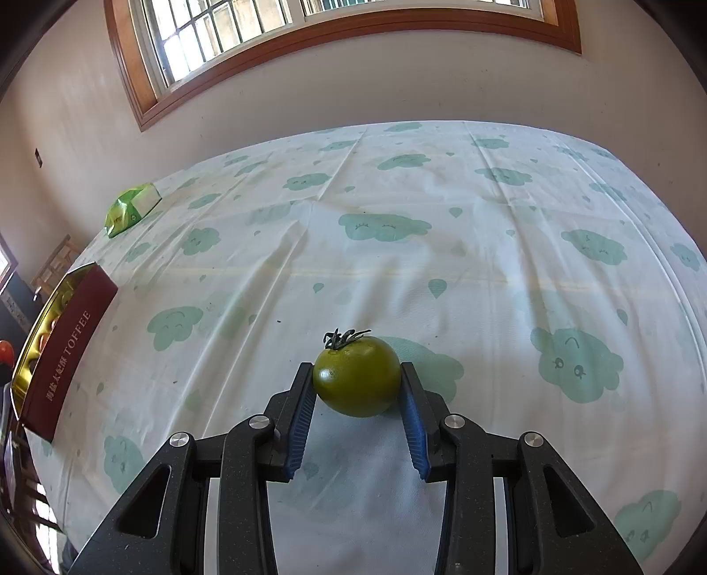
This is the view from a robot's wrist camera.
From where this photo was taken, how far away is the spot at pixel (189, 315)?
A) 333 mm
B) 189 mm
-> B)
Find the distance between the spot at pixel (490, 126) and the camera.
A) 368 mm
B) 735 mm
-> A)
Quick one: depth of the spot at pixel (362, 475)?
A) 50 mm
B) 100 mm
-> B)
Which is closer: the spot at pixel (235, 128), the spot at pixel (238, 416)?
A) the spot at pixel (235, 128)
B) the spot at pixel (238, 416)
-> B)
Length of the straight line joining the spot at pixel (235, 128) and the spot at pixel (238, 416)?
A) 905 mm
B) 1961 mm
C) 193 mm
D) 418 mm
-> A)
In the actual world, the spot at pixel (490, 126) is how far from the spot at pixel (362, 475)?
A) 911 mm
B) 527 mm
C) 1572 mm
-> B)
